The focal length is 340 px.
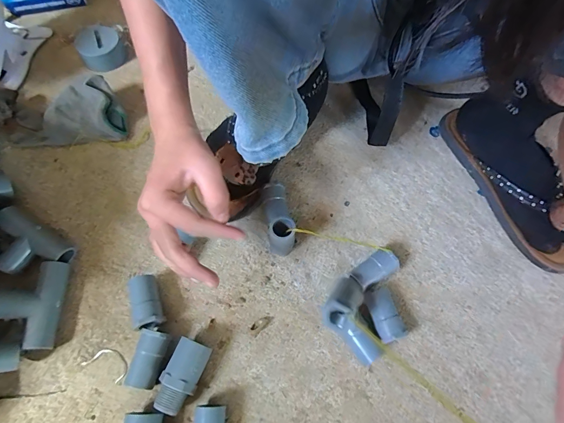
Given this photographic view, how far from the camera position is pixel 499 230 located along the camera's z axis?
16.57 inches

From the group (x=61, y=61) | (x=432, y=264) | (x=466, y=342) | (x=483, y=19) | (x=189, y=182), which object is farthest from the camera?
(x=61, y=61)

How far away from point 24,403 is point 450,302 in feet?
1.49

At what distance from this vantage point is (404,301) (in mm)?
383

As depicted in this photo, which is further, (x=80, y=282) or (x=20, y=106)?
(x=20, y=106)

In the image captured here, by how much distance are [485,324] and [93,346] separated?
423mm

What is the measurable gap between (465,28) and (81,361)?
519 mm

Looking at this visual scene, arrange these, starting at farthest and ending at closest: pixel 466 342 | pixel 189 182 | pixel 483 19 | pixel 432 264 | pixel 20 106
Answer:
pixel 20 106
pixel 432 264
pixel 466 342
pixel 483 19
pixel 189 182

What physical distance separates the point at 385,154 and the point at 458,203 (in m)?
0.11

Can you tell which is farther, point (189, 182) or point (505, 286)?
point (505, 286)

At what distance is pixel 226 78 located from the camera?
187 mm

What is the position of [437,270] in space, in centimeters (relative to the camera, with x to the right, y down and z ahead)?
(18.4, 7.0, 39.7)

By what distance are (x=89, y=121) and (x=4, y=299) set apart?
0.24 m

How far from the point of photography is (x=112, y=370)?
1.145 feet

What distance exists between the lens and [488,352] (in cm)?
35.8

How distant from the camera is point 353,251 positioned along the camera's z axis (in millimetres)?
406

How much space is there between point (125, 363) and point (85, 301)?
84mm

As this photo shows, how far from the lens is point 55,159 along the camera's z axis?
45.7 centimetres

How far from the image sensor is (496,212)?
0.43 meters

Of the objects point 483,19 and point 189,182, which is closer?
point 189,182

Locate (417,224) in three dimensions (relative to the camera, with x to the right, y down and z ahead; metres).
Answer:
(0.170, 0.017, 0.423)

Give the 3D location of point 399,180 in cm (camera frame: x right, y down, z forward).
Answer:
(15.7, -4.2, 45.1)

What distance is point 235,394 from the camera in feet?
1.11
